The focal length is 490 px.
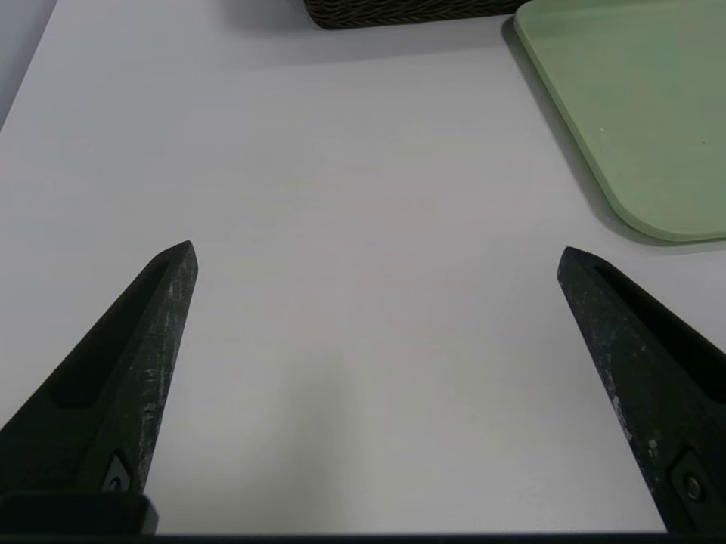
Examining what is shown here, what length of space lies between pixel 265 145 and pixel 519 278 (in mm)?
198

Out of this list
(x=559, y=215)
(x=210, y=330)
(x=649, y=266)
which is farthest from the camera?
(x=559, y=215)

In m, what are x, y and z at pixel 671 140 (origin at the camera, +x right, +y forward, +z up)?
(0.212, 0.345, 0.090)

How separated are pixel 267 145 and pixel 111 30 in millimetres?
232

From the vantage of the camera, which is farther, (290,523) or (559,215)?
(559,215)

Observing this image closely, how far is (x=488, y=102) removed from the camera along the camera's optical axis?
0.375 m

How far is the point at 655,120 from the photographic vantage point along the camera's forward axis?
1.173 feet

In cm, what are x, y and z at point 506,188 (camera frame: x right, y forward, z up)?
(9.3, 32.4, 5.5)

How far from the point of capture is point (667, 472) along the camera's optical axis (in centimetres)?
8.5

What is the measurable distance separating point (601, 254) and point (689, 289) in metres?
0.048

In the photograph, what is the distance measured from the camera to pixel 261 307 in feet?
0.897

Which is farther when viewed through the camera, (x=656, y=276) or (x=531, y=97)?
(x=531, y=97)

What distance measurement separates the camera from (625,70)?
0.391 meters

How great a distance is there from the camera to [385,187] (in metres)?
0.326

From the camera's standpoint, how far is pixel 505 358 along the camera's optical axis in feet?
0.841

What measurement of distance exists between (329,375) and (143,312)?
0.548ft

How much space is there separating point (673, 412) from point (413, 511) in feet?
0.519

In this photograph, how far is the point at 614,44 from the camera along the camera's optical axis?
0.411m

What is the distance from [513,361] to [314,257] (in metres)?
0.126

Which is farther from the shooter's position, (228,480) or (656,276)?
(656,276)

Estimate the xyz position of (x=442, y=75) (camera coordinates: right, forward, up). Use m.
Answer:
(0.064, 0.395, 0.158)

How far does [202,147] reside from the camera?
1.147 ft

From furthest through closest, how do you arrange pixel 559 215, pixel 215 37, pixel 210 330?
pixel 215 37
pixel 559 215
pixel 210 330
